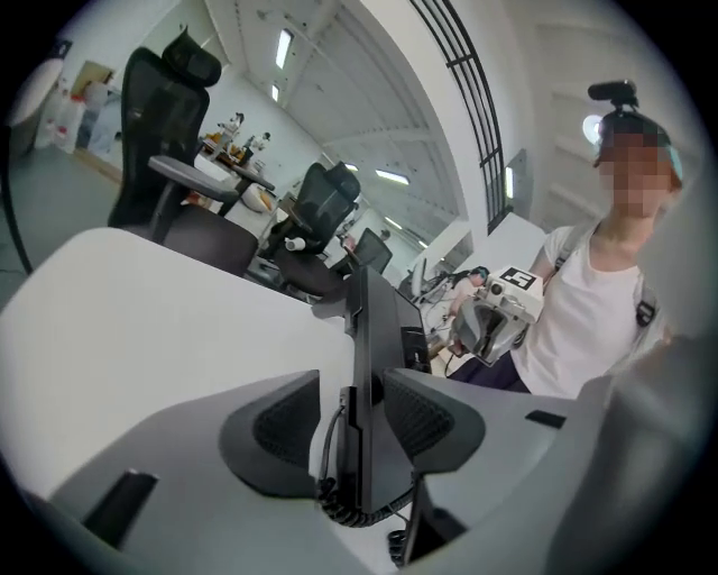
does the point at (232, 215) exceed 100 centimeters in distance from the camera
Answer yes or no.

yes

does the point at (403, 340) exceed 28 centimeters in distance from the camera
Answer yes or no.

no

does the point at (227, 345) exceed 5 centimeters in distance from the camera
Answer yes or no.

yes

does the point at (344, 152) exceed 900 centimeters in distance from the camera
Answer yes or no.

no

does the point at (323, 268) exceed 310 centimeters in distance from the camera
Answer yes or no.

no

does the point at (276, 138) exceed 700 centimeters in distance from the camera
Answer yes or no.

no

